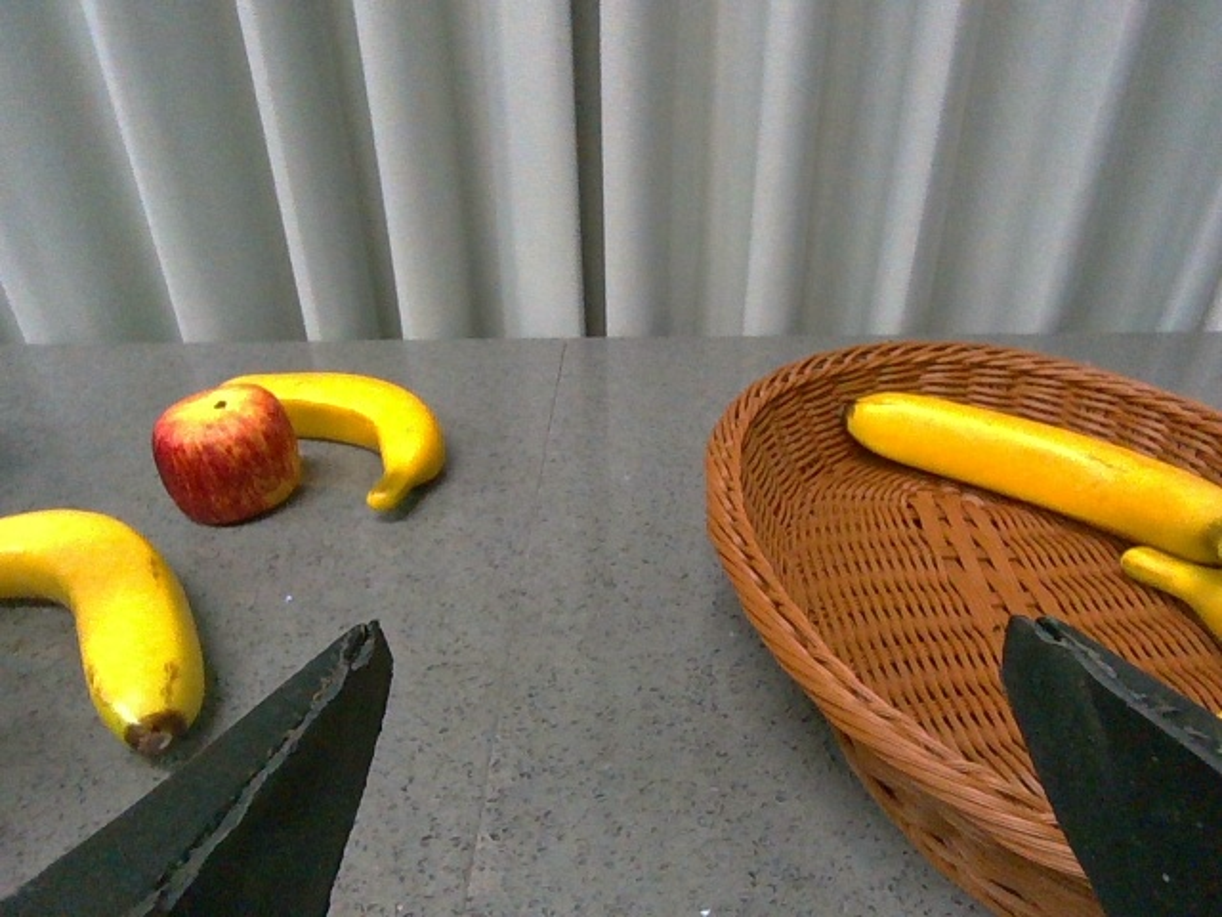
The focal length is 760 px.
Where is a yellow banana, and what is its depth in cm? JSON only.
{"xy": [1114, 488], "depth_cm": 34.0}
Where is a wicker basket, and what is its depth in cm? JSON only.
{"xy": [881, 574], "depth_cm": 33.7}
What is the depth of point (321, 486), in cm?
43.0
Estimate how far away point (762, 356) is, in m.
0.602
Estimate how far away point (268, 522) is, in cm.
40.0
